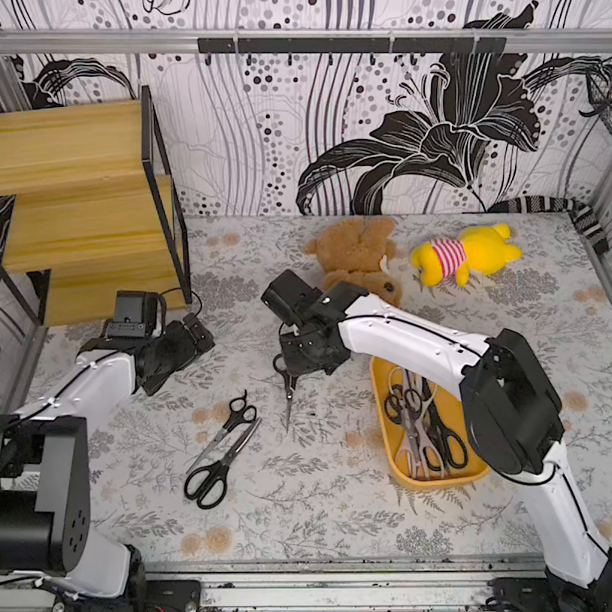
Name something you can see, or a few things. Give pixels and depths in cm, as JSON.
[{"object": "wooden shelf black frame", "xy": [95, 232], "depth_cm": 103.1}, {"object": "yellow plush toy", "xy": [459, 263], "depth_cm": 108.4}]
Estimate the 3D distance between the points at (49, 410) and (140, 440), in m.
0.436
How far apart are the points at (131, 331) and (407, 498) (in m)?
0.489
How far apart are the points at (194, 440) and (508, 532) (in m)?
0.507
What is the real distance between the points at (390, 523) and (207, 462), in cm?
30.3
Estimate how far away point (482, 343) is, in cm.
57.9
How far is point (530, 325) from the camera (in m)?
1.057
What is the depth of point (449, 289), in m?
1.111
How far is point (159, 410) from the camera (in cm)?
95.2
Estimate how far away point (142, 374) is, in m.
0.694
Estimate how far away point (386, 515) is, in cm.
83.3
